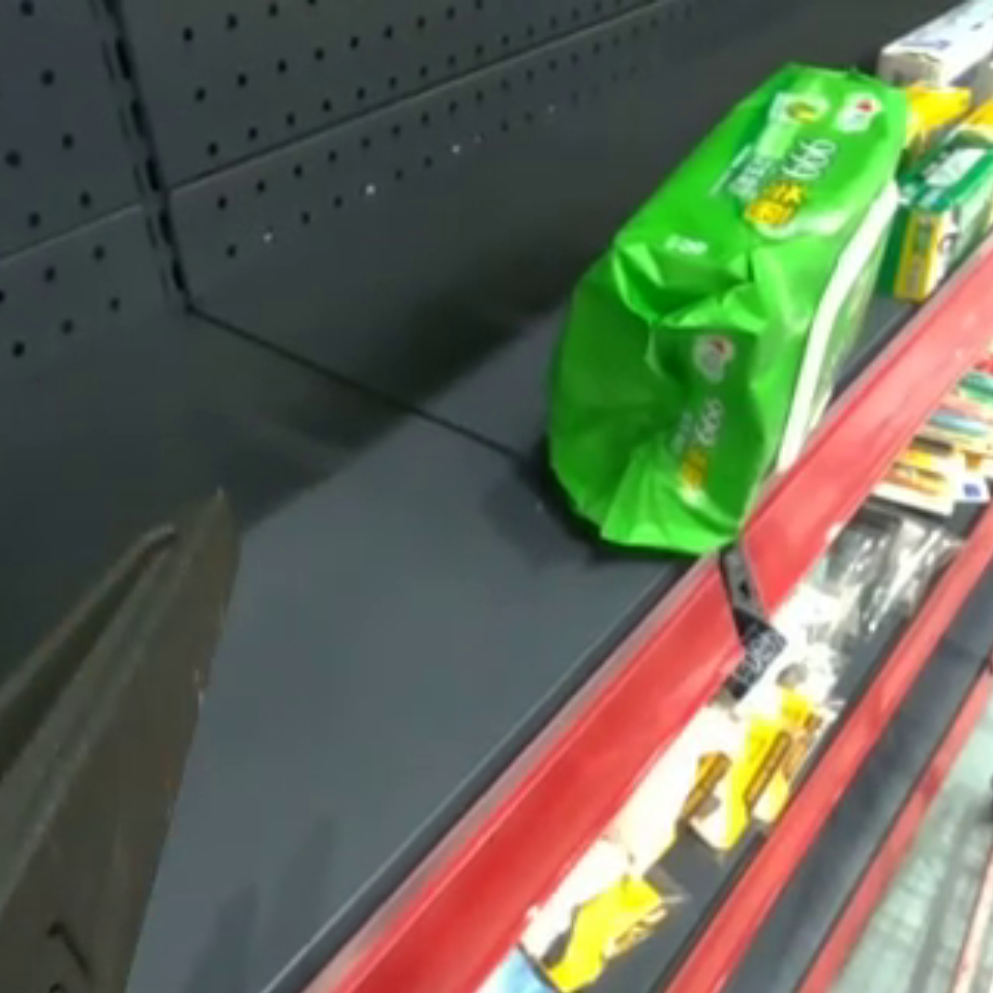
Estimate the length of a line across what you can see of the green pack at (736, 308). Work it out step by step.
Actual size ≈ 6.9 cm
Edges: (603, 253), (809, 339)
Size in pixels = √((809 − 603)² + (339 − 253)²) = 223 px
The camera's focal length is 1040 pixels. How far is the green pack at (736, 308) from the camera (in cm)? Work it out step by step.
Depth = focal length × actual size ÷ size in pixels = 1040 × 6.9 ÷ 223 = 32.2 cm
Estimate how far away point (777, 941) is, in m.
1.117
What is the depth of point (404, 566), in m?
0.369
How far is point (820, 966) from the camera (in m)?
1.120
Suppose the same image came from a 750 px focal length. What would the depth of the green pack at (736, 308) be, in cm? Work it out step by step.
Depth = focal length × actual size ÷ size in pixels = 750 × 6.9 ÷ 223 = 23.2 cm
